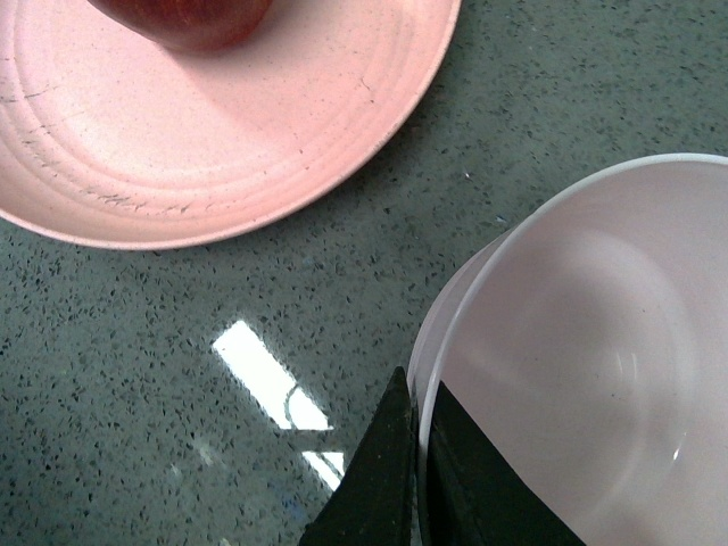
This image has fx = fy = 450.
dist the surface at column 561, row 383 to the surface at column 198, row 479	13 cm.
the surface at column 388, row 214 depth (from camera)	18 cm.
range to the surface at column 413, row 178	18 cm.
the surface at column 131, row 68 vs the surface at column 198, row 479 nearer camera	The surface at column 198, row 479.
